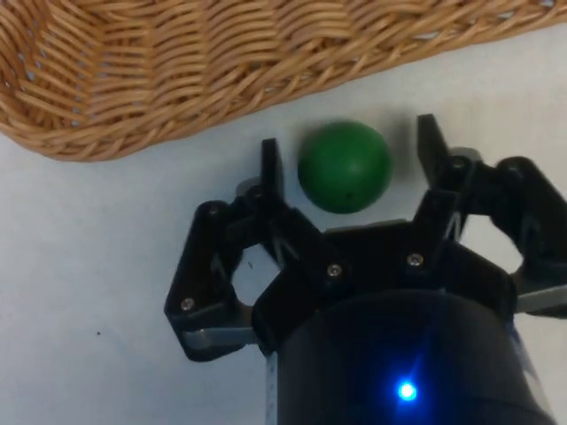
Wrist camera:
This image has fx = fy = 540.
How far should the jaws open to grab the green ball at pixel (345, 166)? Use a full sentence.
Width-wise, the green ball at pixel (345, 166) comes in at 4.2 centimetres.
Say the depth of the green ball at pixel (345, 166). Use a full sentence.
The camera depth at the green ball at pixel (345, 166) is 23.1 centimetres.
